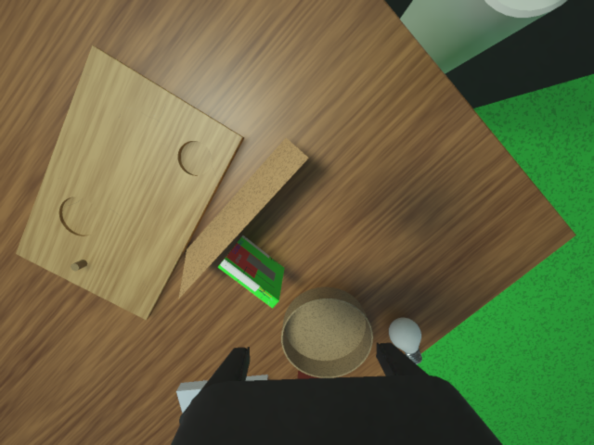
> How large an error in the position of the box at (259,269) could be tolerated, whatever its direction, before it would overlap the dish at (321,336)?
3 centimetres
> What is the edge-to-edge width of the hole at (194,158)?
3 centimetres
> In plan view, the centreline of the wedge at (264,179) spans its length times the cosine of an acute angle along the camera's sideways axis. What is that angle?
47 degrees
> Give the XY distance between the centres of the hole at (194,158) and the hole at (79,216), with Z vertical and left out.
12 centimetres
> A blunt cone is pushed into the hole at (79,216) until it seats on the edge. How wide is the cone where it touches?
4 centimetres
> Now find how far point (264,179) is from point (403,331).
18 centimetres
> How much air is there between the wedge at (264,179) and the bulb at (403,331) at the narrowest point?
17 centimetres
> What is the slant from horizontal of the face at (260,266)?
90 degrees
